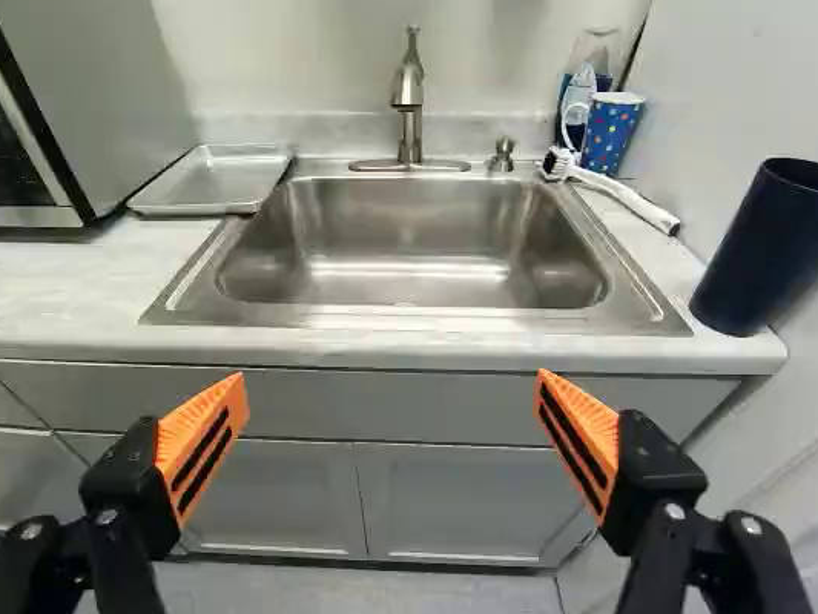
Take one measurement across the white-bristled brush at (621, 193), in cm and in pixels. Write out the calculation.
Actual size ≈ 24.9 cm
Endpoints: (545, 160), (677, 218)
Size in pixels = sqrt((677 - 545)^2 + (218 - 160)^2) = 144 px
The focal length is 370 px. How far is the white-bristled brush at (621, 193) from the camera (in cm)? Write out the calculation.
Distance from the camera = focal length * actual size / size in pixels = 370 * 24.9 / 144 = 64.0 cm
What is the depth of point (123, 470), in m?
0.11
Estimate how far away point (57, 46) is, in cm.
47.8
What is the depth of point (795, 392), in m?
0.37
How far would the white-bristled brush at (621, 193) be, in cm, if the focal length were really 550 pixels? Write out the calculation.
Distance from the camera = focal length * actual size / size in pixels = 550 * 24.9 / 144 = 95.1 cm
